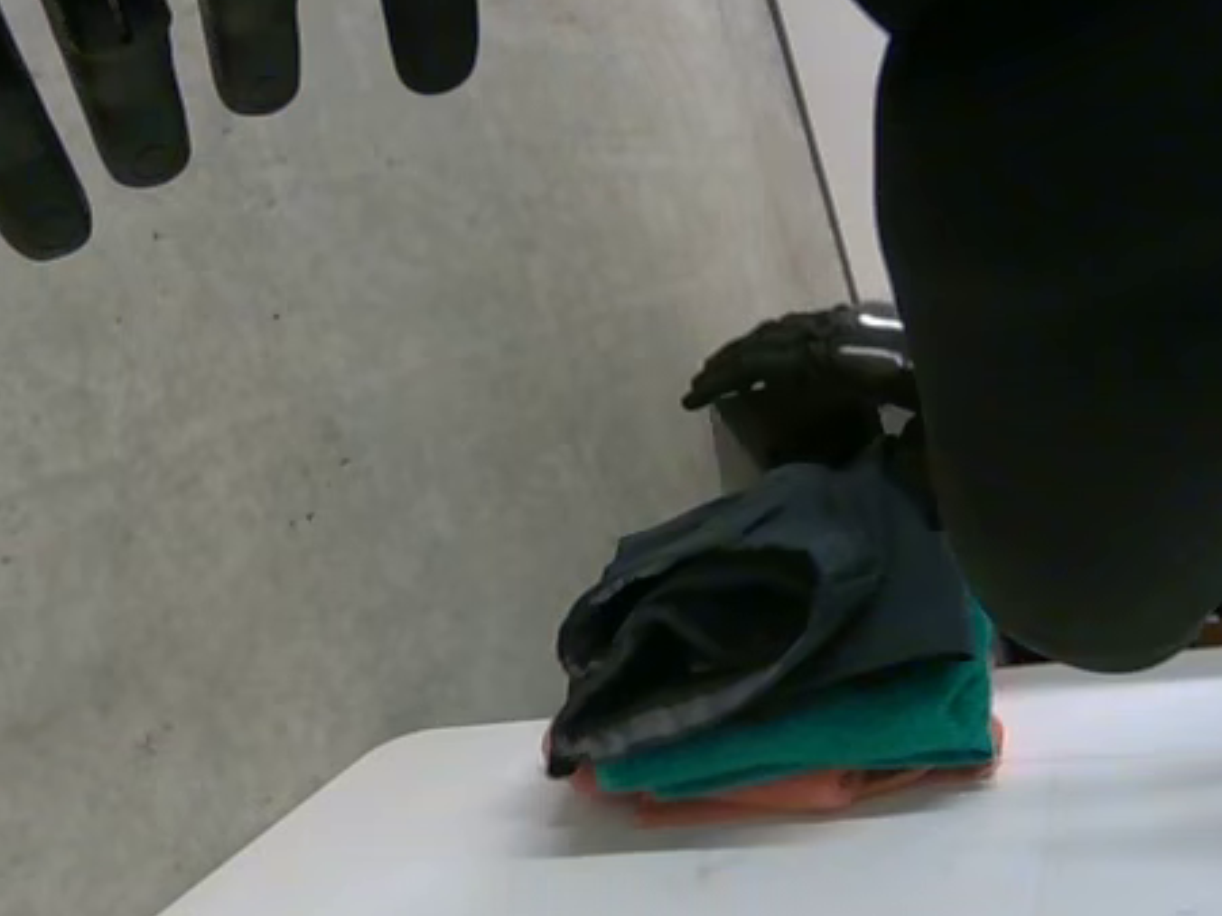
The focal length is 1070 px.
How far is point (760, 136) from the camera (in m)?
2.254
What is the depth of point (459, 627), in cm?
107.1
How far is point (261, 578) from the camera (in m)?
0.866
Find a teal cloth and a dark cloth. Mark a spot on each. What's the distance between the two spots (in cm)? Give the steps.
Teal cloth: pixel (922, 716), depth ≈ 51.5 cm
Dark cloth: pixel (814, 581), depth ≈ 50.3 cm
Offset in the image plane ≈ 8.8 cm
Depth offset = 51.5 − 50.3 = 1.2 cm
Distance = √(offset in the image plane² + depth offset²) = √(8.8² + 1.2²) = 8.9 cm
